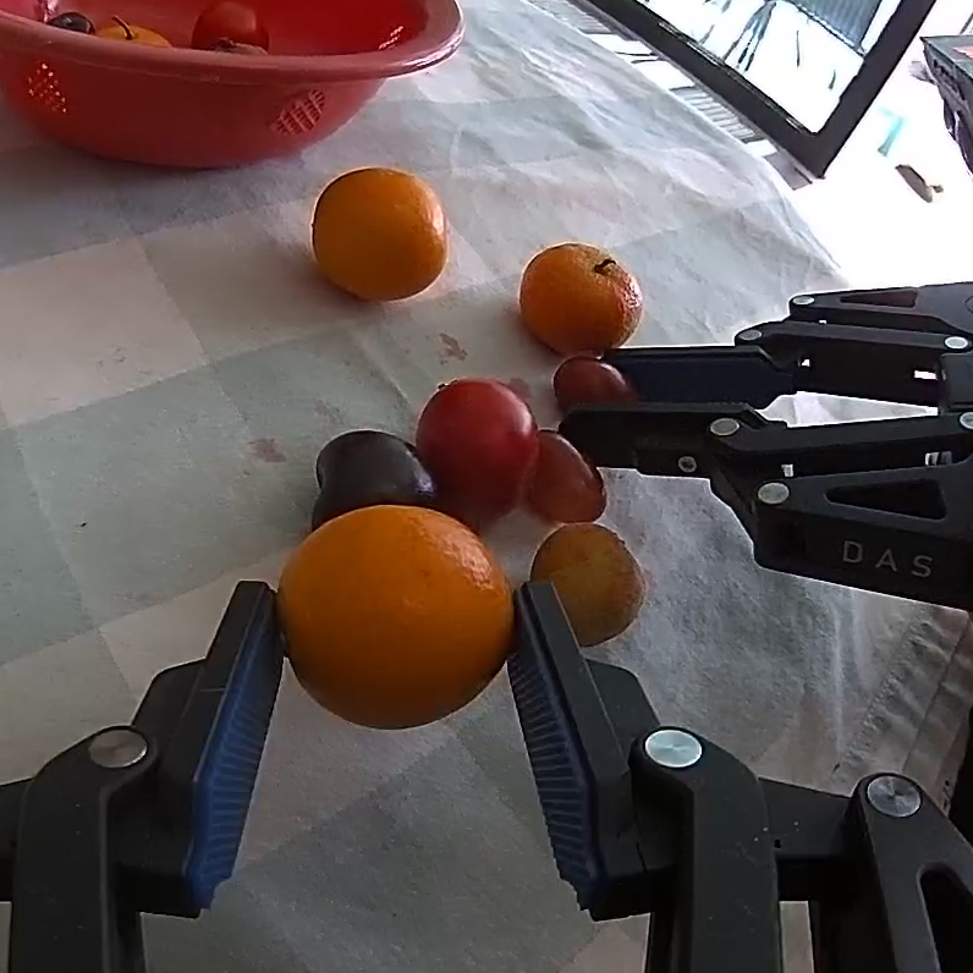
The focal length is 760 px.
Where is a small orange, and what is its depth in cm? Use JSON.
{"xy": [391, 598], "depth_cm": 10.3}
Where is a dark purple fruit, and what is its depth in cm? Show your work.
Pixel: (364, 465)
Edge pixels: (317, 482), (422, 464)
Size in pixels = √((422 - 317)² + (482 - 464)²) = 107 px
True size ≈ 2.2 cm
Distance from the camera = focal length · true size / size in pixels = 760 · 2.2 / 107 = 15.6 cm
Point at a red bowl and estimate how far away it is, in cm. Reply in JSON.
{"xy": [351, 18], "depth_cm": 28.9}
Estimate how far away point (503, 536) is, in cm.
18.2
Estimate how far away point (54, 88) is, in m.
0.188
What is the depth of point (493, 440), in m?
0.167
